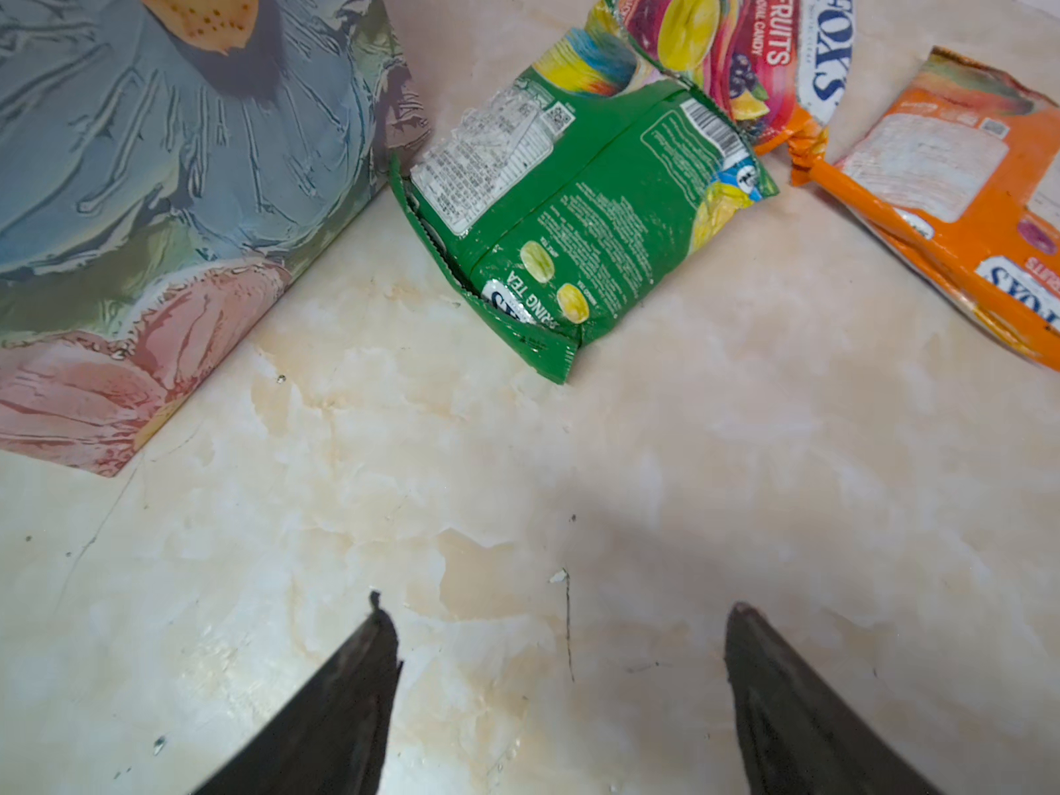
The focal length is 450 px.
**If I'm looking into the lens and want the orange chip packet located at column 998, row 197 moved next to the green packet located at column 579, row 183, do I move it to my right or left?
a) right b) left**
a)

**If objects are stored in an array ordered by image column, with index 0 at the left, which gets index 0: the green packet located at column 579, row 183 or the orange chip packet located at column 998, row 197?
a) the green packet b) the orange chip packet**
a)

